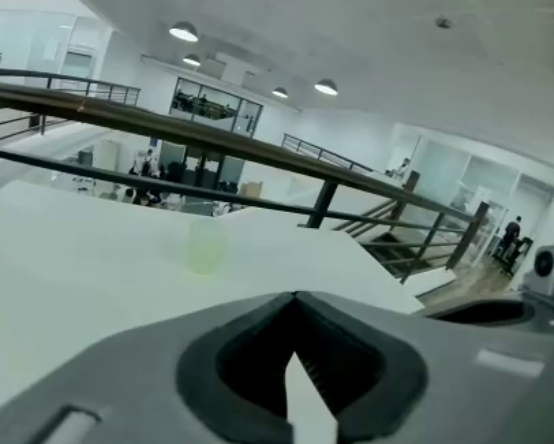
> Depth of the faint cup located at (206, 246) from the viewer? Round it.
Roughly 41 centimeters.
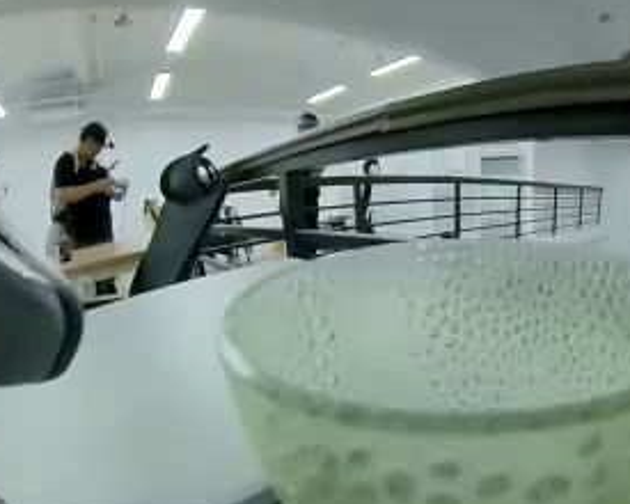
> Depth of the point at (567, 40) from the viewer? Round it.
Roughly 313 centimeters.
